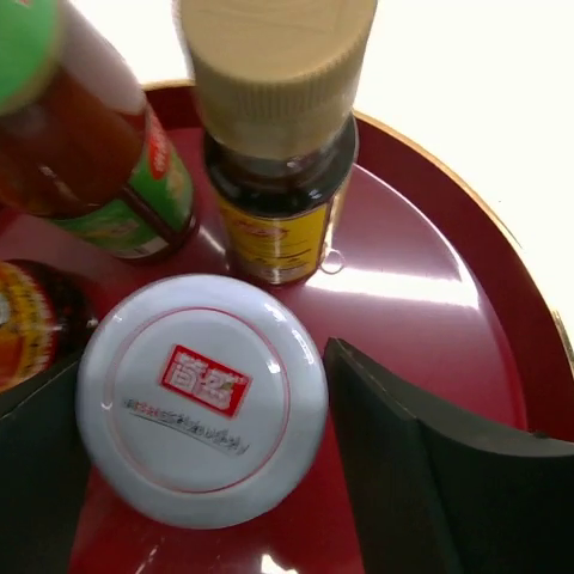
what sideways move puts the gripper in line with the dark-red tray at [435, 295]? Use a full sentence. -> Centering the tool tip on the dark-red tray at [435, 295] calls for a sideways translation of 9.4 cm to the right.
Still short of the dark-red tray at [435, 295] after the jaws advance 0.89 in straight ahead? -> Yes
